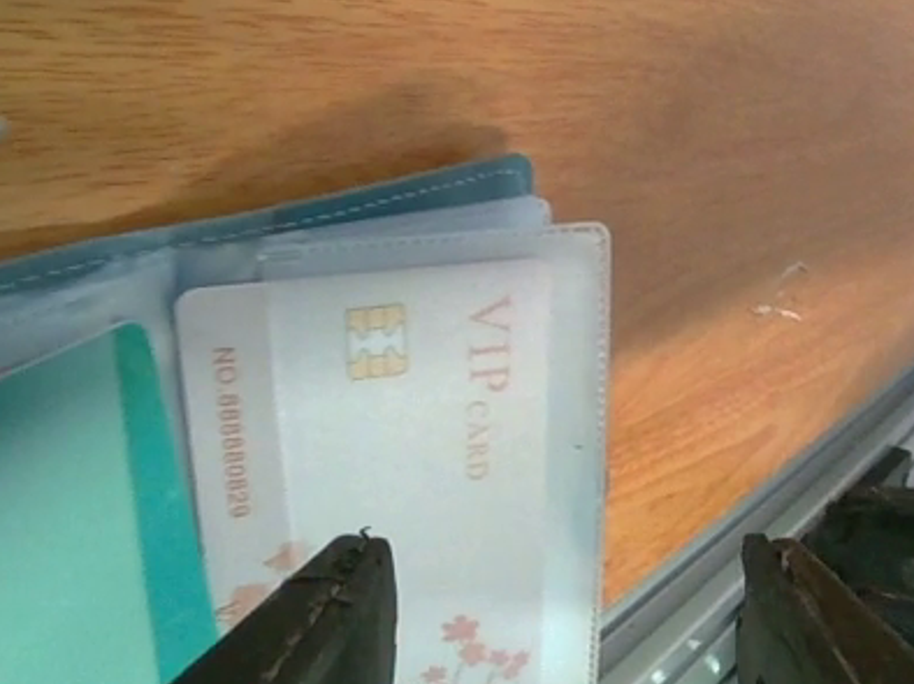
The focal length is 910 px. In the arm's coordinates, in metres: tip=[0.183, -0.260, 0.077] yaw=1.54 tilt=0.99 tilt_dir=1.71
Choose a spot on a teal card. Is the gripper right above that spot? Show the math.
Teal card: pixel (19, 515)
Where the gripper would land: (227, 437)
Offset right in the picture ~ -0.028 m
Offset up in the picture ~ 0.002 m
Picture right, in the arm's axes = (cos(yaw), sin(yaw)) = (cos(1.54), sin(1.54)) = (0.031, 1.000)
Picture up, in the arm's axes = (-sin(yaw), cos(yaw)) = (-1.000, 0.031)
Move = offset right * picture right + offset up * picture up = -0.028 * (0.031, 1.000) + 0.002 * (-1.000, 0.031) = (-0.003, -0.028) m
Goal = tip + move = (0.183, -0.260) + (-0.003, -0.028) = (0.180, -0.288) m
Length of the move = sqrt((-0.003)**2 + (-0.028)**2) = 0.028 m
Lined up (within 0.02 m)? 0.028 >= 0.02, so no
